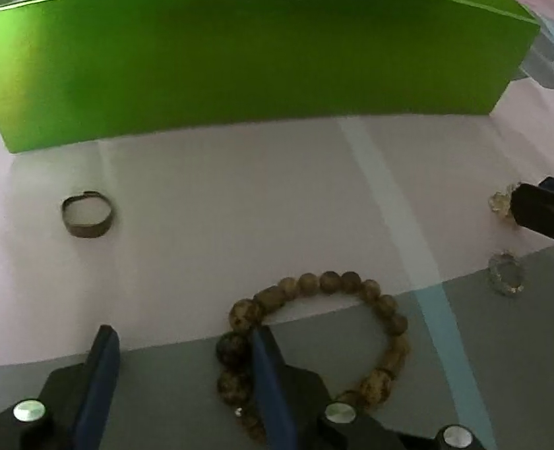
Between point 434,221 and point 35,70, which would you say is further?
point 434,221

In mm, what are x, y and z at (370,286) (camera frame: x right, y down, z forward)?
(36, 23, 149)

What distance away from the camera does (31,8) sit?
9.9 centimetres

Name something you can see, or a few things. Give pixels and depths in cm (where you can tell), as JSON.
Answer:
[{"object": "green box", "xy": [233, 59], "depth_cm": 14.8}, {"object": "brown bead bracelet", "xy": [319, 284]}, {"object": "small clear ring", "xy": [506, 274]}, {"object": "dark ring", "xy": [87, 215]}]

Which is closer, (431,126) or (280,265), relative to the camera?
(280,265)

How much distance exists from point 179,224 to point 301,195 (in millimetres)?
52

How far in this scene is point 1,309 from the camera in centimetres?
11.5

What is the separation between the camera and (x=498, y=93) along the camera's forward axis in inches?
8.49

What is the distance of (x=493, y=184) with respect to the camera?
20.0cm

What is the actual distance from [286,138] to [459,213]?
0.297 ft

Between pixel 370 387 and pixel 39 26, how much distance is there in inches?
6.41

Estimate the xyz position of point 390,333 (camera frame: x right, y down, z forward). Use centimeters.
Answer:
(4.3, 3.9, 14.2)

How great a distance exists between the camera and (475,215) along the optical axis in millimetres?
185

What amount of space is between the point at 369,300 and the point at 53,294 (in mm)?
114

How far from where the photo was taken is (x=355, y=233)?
0.536ft

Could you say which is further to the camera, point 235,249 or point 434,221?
point 434,221

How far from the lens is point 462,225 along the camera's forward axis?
0.179 meters

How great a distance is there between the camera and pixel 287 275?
0.147 meters
